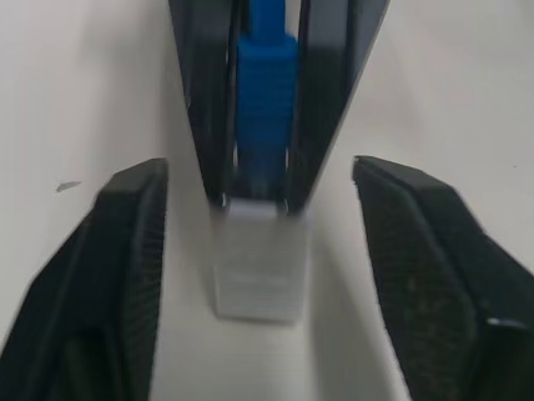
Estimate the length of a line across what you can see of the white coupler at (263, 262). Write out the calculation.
Real span ~ 1.9 cm
Opposite edges: (214, 258), (307, 266)
Apparent span = sqrt((307 - 214)**2 + (266 - 258)**2) = 93 px
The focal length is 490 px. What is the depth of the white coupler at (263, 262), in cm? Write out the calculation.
Distance = focal length * real span / apparent span = 490 * 1.9 / 93 = 10.0 cm
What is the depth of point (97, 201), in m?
0.087
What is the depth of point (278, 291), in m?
0.106
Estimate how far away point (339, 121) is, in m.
0.087
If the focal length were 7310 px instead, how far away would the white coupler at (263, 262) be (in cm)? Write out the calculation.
Distance = focal length * real span / apparent span = 7310 * 1.9 / 93 = 149.3 cm
